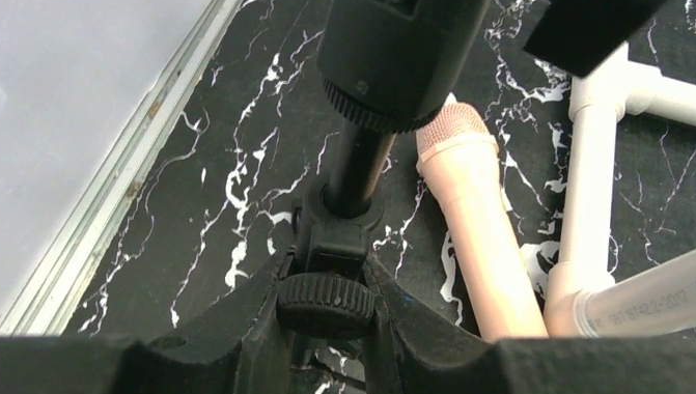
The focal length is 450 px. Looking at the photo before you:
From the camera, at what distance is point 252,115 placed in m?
0.320

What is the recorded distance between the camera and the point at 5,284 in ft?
0.876

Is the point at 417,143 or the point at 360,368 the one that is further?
the point at 417,143

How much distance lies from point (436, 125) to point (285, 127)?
10.7 centimetres

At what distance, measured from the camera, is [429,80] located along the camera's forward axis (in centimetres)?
8.5

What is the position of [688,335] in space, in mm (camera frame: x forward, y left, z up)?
(262, -197, -80)

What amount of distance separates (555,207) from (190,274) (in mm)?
236

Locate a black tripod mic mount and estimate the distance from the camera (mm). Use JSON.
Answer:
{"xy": [358, 161], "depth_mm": 100}

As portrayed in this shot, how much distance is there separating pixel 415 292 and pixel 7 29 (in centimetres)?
26.5

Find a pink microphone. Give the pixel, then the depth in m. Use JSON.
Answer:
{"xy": [476, 234], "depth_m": 0.249}

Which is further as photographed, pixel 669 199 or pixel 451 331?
pixel 669 199

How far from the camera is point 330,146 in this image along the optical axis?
310 millimetres

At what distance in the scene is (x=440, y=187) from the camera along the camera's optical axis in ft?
0.871

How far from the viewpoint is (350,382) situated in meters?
0.228

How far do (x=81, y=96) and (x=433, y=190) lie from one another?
239mm

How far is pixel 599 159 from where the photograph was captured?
284mm

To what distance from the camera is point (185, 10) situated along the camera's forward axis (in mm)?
386

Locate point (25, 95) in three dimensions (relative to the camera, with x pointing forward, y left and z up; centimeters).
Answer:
(25.0, 18.5, 5.8)

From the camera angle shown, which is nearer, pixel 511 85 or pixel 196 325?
pixel 196 325
